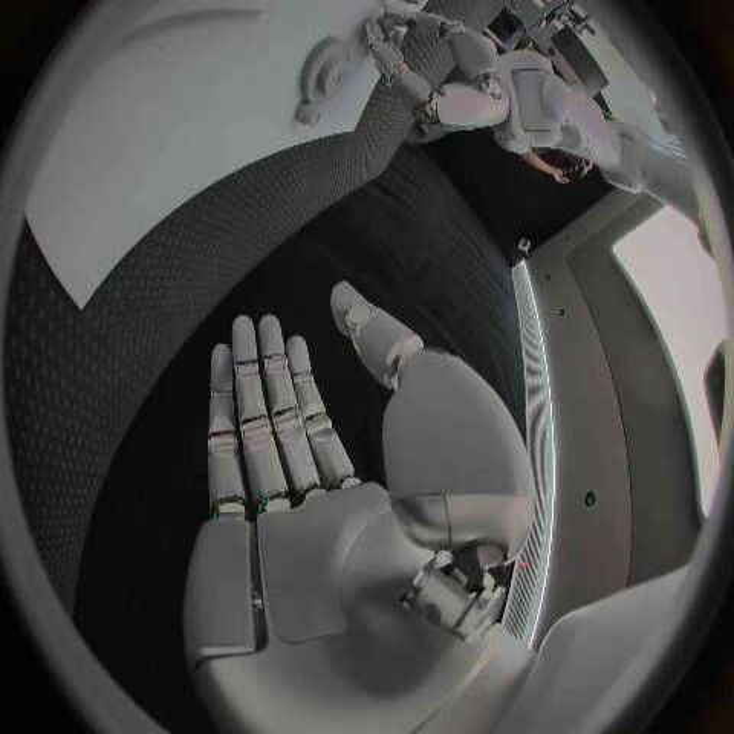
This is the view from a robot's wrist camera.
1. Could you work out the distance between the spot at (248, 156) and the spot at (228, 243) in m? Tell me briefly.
Straight line: 0.087 m.
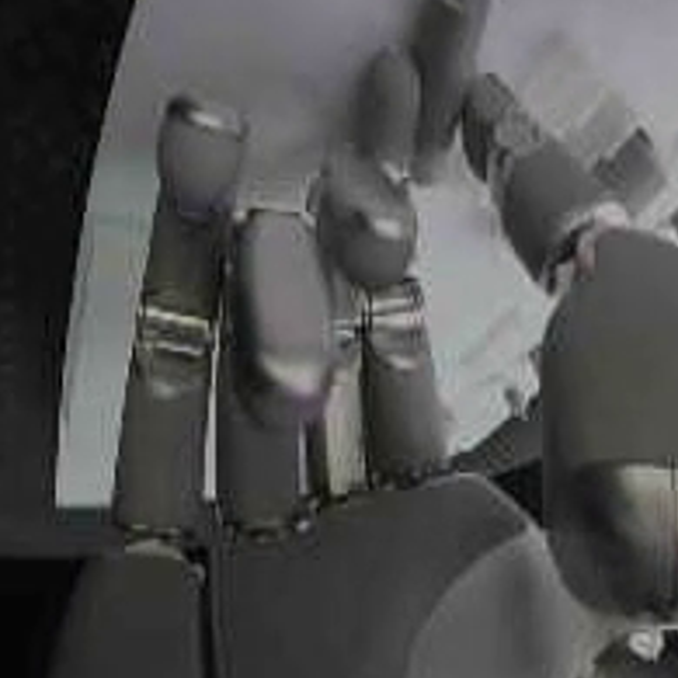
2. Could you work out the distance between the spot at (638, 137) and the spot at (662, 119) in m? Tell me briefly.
Straight line: 0.047 m.
